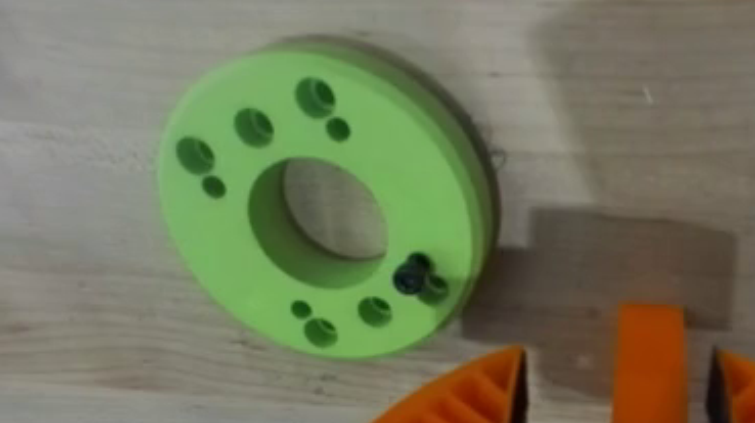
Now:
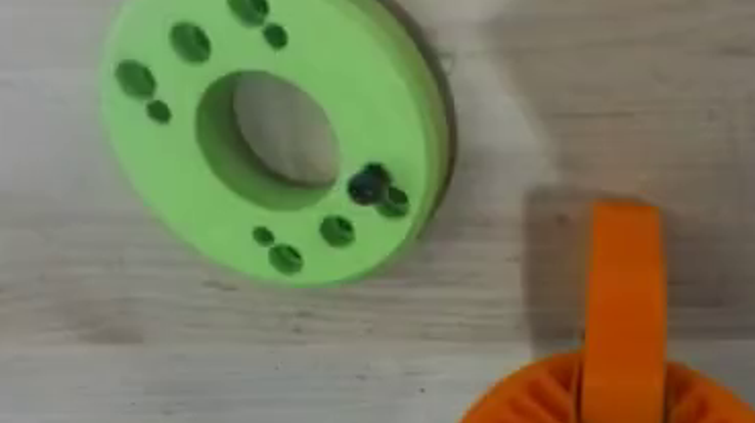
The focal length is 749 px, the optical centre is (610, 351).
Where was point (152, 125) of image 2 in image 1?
[205, 198]
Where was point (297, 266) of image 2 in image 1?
[331, 339]
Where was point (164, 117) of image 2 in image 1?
[219, 192]
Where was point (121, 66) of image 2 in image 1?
[182, 141]
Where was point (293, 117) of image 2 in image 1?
[341, 196]
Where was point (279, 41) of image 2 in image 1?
[341, 134]
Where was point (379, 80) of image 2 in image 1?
[434, 179]
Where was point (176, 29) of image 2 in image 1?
[241, 114]
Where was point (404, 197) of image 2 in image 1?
[444, 284]
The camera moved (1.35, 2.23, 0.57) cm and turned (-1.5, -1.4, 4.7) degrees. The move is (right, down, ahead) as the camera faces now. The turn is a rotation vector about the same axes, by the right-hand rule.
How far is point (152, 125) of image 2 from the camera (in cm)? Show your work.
In image 1: (205, 198)
Lens distortion: small
With the camera's turn undone = (205, 198) rotated by (1.5, 1.4, -4.7) degrees = (215, 212)
Parallax in y = 212 - 125 = 87 px
Pixels from centre = 212 - 351 = -139 px
Depth = (focal length · move down - pixels from centre · move ahead) / parallax = (749 · 2.23 - (-139) · 0.57) / 87 = (1670.27 - (-79.23)) / 87 = 1749.5 / 87 = 20.1 cm
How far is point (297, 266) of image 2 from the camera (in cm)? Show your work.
In image 1: (331, 339)
Lens distortion: small
With the camera's turn undone = (331, 339) rotated by (1.5, 1.4, -4.7) degrees = (351, 342)
Parallax in y = 342 - 266 = 76 px
Pixels from centre = 342 - 351 = -9 px
Depth = (focal length · move down - pixels from centre · move ahead) / parallax = (749 · 2.23 - (-9) · 0.57) / 76 = (1670.27 - (-5.13)) / 76 = 1675.4 / 76 = 22.0 cm
